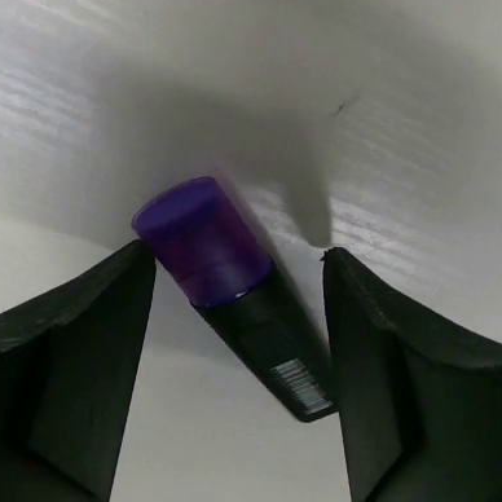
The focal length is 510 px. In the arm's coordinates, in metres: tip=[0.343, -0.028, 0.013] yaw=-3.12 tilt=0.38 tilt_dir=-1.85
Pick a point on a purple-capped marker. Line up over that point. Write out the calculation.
Purple-capped marker: at (199, 236)
Where the gripper would land: (235, 252)
Offset right in the image ~ -0.010 m
Offset up in the image ~ 0.014 m
Image right, in the arm's axes = (cos(yaw), sin(yaw)) = (cos(-3.12), sin(-3.12)) = (-1.000, -0.022)
Image up, in the arm's axes = (-sin(yaw), cos(yaw)) = (0.022, -1.000)
Move = offset right * image right + offset up * image up = -0.010 * (-1.000, -0.022) + 0.014 * (0.022, -1.000) = (0.010, -0.014) m
New position = tip + move = (0.343, -0.028) + (0.010, -0.014) = (0.353, -0.042) m
Distance to move = sqrt(0.010**2 + (-0.014)**2) = 0.017 m
Lined up before the move (within 0.02 m)? 0.017 < 0.02, so yes
